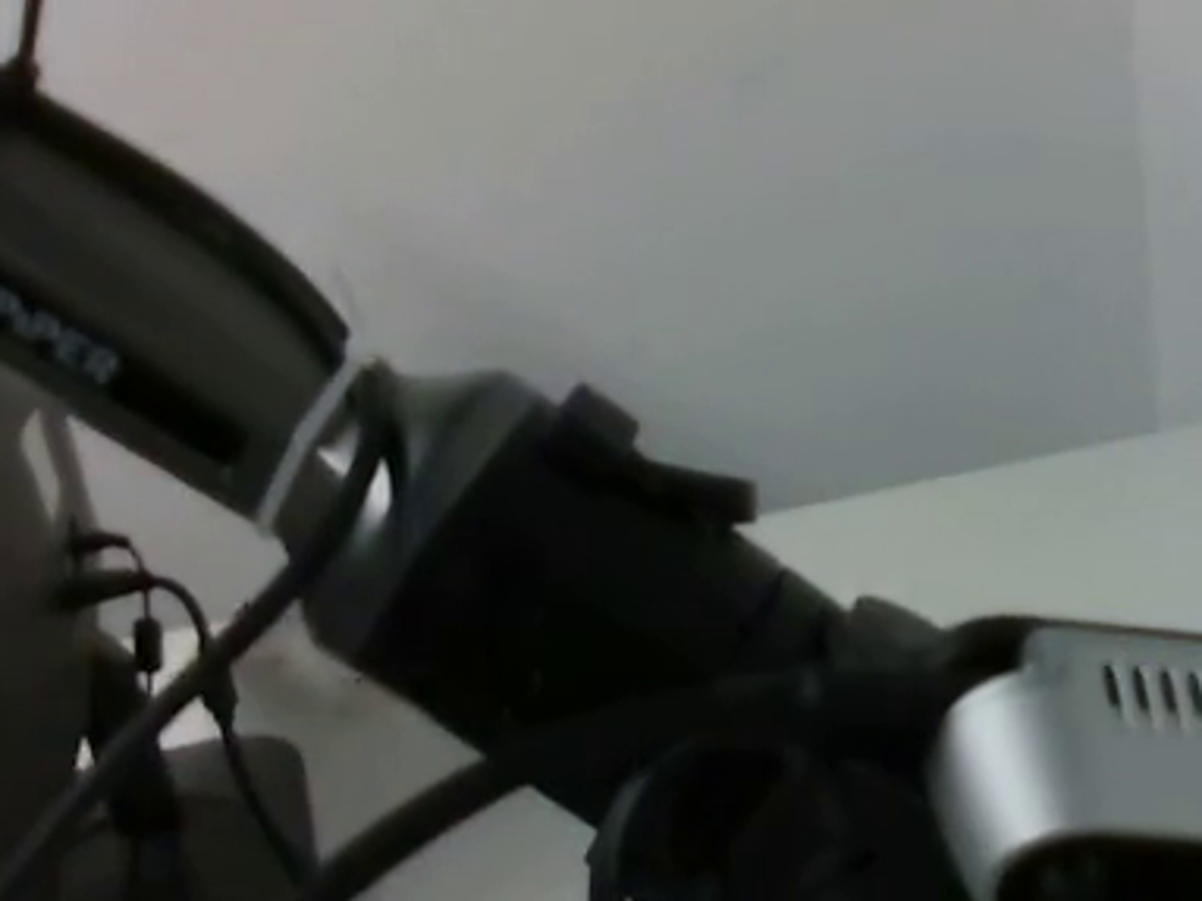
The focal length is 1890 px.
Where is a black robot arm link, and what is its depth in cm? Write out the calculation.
Position in the image: (76, 287)
Edge pixels: (4, 363), (137, 150)
Apparent size = sqrt((137 - 4)^2 + (363 - 150)^2) = 251 px
Physical size ≈ 4.2 cm
Distance = focal length * physical size / apparent size = 1890 * 4.2 / 251 = 31.6 cm
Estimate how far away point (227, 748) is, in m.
0.98
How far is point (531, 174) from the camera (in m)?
1.13
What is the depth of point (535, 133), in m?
1.12
